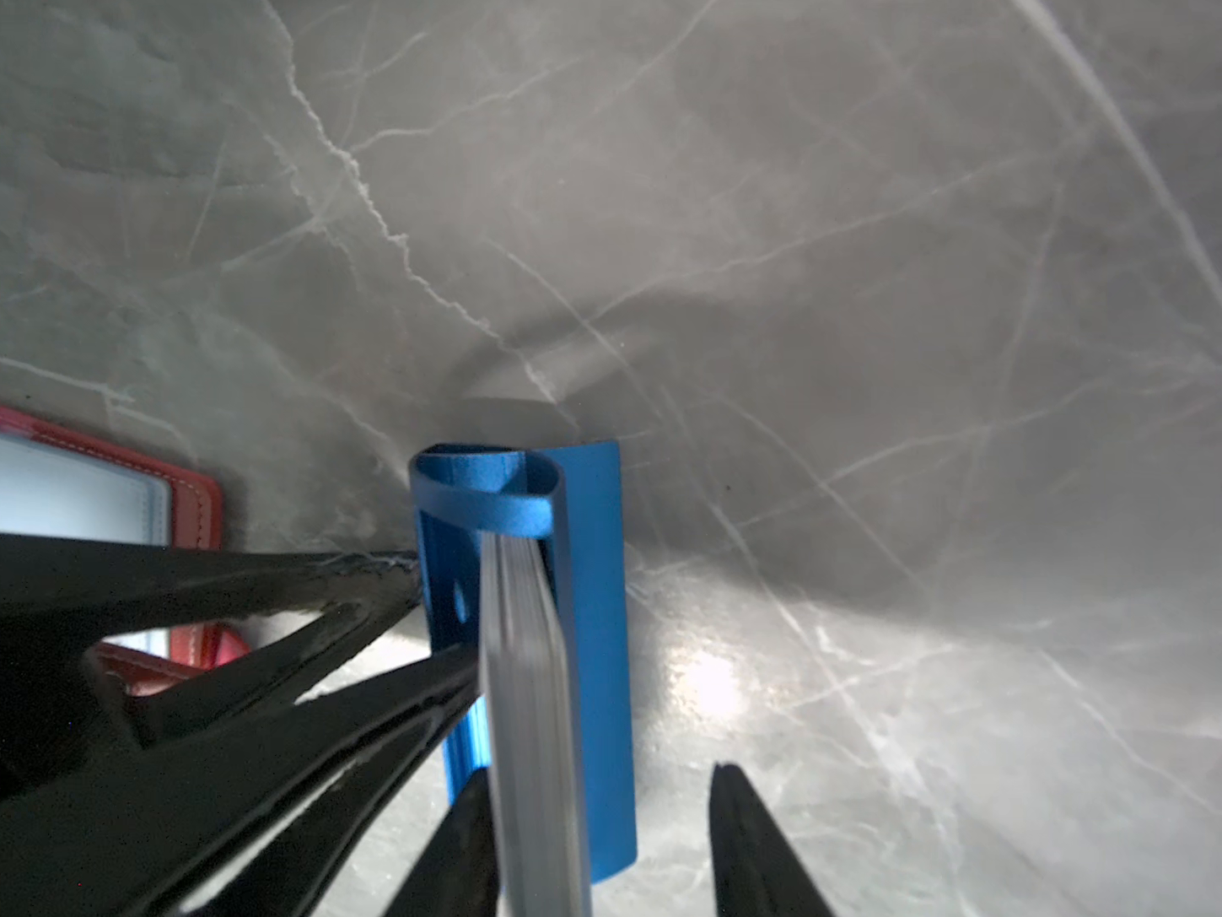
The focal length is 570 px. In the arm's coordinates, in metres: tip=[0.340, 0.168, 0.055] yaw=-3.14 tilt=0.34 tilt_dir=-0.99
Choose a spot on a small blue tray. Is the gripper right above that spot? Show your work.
Small blue tray: pixel (594, 595)
Going straight down, the gripper lands at: (594, 799)
Gap right in the picture ≈ -0.007 m
Gap up in the picture ≈ 0.020 m
Picture right, in the arm's axes = (cos(yaw), sin(yaw)) = (cos(-3.14), sin(-3.14)) = (-1.000, -0.002)
Picture up, in the arm's axes = (-sin(yaw), cos(yaw)) = (0.002, -1.000)
Move = gap right · picture right + gap up · picture up = -0.007 · (-1.000, -0.002) + 0.020 · (0.002, -1.000) = (0.007, -0.020) m
Target = tip + move = (0.340, 0.168) + (0.007, -0.020) = (0.347, 0.148) m
Length of the move = √(0.007² + (-0.020)²) = 0.021 m
Lined up (within 0.02 m)? 0.021 ≥ 0.02, so no
